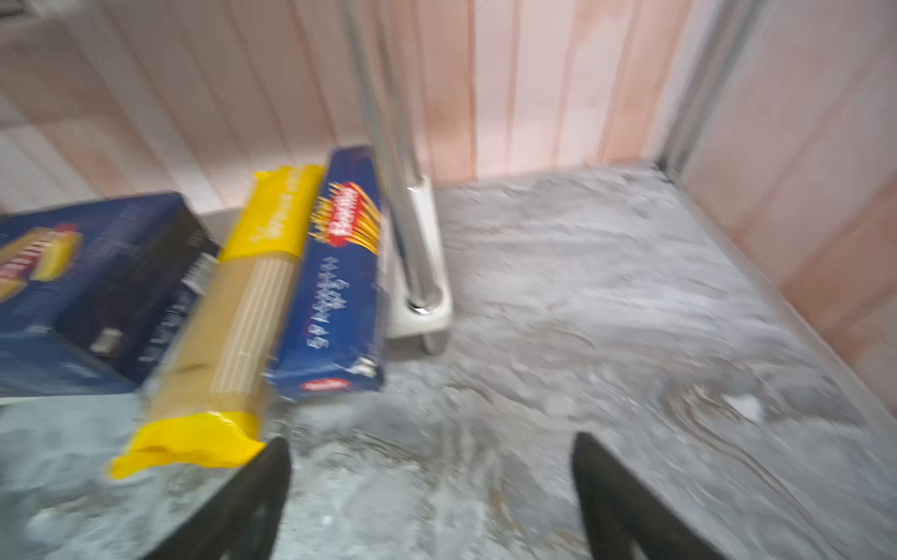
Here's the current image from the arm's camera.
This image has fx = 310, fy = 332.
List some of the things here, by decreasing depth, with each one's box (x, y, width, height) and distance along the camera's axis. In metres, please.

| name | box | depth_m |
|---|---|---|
| blue pasta box | [0, 193, 218, 204] | 0.210 |
| blue pasta box | [265, 146, 122, 254] | 0.192 |
| yellow spaghetti bag | [110, 166, 213, 312] | 0.187 |

